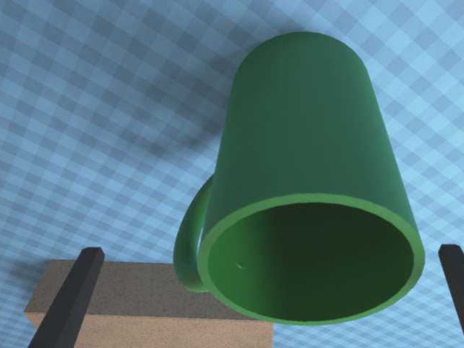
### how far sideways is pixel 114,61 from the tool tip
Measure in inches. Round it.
3 to the left

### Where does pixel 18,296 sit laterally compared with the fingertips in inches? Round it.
8 to the left

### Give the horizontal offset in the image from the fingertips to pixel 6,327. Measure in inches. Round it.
9 to the left

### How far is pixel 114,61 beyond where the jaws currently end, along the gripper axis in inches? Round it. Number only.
3

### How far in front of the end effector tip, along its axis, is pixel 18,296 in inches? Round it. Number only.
3

